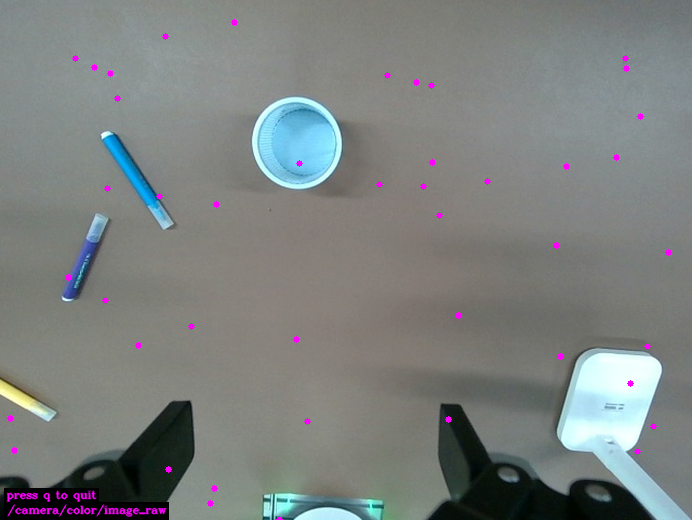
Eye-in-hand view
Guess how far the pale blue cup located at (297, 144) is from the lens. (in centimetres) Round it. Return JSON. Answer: {"result_cm": 51}
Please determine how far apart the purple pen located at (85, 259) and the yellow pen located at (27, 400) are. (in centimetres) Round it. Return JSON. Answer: {"result_cm": 25}
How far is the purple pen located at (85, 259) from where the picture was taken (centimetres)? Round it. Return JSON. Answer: {"result_cm": 54}
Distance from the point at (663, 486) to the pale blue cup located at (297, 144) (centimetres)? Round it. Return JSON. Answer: {"result_cm": 78}
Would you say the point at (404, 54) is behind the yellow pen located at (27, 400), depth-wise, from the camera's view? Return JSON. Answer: {"result": false}
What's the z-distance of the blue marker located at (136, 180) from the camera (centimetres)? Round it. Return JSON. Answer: {"result_cm": 52}
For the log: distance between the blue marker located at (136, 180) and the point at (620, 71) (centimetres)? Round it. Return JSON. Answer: {"result_cm": 60}
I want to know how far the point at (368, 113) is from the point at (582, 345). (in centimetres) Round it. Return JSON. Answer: {"result_cm": 44}
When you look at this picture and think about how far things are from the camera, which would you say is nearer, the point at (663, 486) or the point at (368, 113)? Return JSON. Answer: {"result": "point at (368, 113)"}
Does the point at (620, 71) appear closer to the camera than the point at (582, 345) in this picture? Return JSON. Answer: {"result": true}
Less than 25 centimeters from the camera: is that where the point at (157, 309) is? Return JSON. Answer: {"result": false}
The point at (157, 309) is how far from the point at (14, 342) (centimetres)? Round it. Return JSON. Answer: {"result_cm": 22}
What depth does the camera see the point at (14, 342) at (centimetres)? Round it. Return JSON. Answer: {"result_cm": 59}
